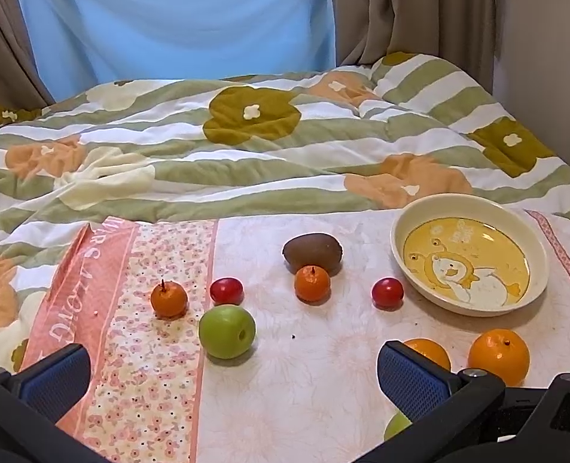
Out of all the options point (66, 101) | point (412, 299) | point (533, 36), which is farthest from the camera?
point (66, 101)

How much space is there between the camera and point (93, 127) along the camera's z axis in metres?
1.212

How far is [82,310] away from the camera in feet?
1.518

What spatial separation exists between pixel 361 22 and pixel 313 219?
1064mm

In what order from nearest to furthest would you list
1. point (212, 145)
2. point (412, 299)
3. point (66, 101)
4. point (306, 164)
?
point (412, 299) → point (306, 164) → point (212, 145) → point (66, 101)

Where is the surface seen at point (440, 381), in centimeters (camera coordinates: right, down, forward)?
(4.3, 4.0, 11.2)

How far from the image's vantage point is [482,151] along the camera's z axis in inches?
40.62

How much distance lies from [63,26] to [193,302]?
4.817 feet

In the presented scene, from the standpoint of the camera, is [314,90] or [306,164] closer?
[306,164]

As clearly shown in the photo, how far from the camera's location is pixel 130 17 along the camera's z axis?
4.763 ft

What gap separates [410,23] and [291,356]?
127.1cm

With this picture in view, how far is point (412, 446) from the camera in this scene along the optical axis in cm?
6.8

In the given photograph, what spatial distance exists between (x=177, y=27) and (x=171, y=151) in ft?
2.311

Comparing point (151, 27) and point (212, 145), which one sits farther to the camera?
point (151, 27)

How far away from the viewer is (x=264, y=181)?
0.990 meters

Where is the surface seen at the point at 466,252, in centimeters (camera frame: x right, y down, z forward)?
(22.6, 2.4, 52.0)

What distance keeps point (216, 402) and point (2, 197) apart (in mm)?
912

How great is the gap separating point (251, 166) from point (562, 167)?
2.428ft

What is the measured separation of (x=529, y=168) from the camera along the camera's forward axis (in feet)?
3.118

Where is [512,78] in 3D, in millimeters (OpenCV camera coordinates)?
(842, -556, 1415)

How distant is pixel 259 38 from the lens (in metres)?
1.575

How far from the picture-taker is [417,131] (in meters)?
1.058

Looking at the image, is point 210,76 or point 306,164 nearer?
point 306,164
